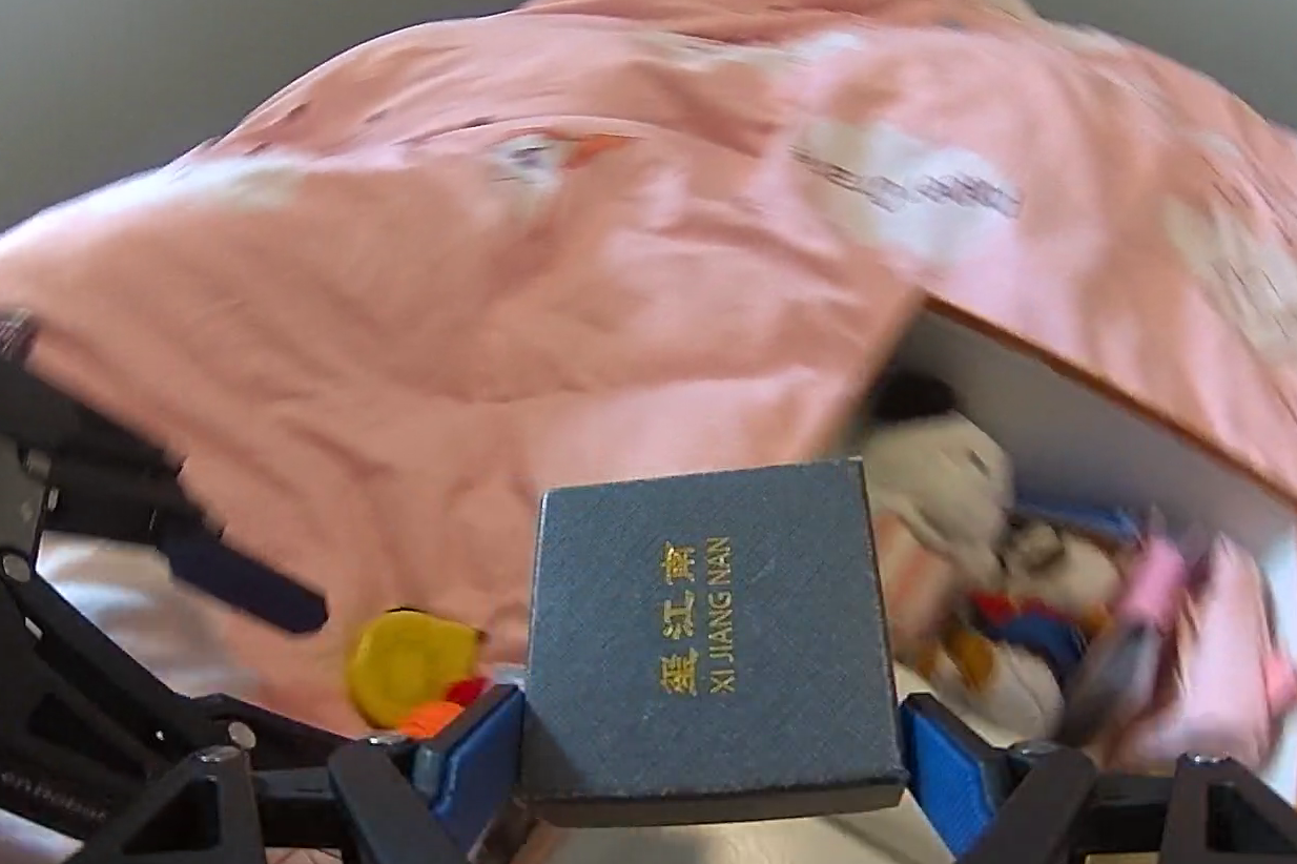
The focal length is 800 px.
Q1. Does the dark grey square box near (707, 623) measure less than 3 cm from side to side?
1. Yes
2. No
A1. 2

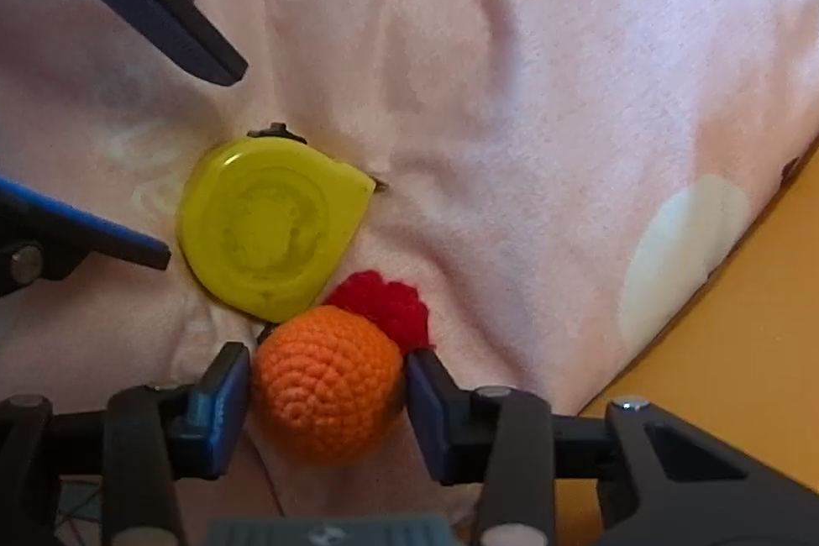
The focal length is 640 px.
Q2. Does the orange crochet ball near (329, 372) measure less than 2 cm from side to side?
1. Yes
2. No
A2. 2

